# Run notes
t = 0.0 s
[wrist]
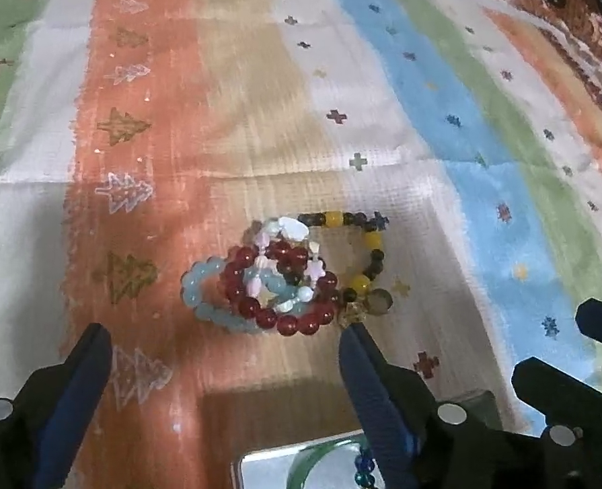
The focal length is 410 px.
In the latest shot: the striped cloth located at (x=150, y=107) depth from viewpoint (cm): 31.7
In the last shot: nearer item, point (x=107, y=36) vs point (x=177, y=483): point (x=177, y=483)
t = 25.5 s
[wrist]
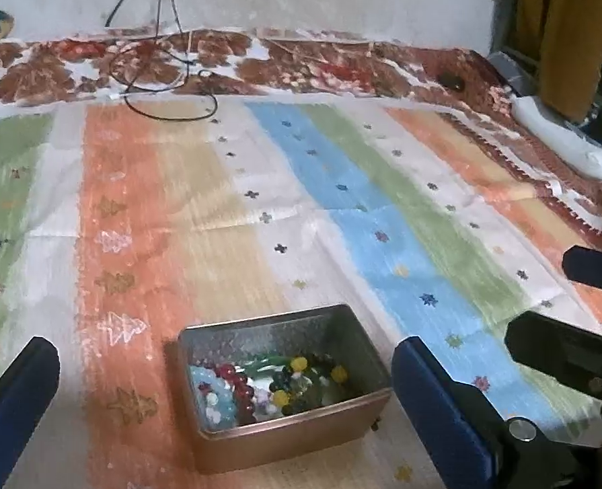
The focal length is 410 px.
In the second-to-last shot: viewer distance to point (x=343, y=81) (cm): 39.6
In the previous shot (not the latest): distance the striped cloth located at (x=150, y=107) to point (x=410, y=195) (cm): 22.8
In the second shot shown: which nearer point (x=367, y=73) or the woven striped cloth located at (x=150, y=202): woven striped cloth located at (x=150, y=202)
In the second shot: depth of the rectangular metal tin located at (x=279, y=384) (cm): 32.1
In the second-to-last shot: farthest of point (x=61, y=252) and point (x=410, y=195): point (x=410, y=195)
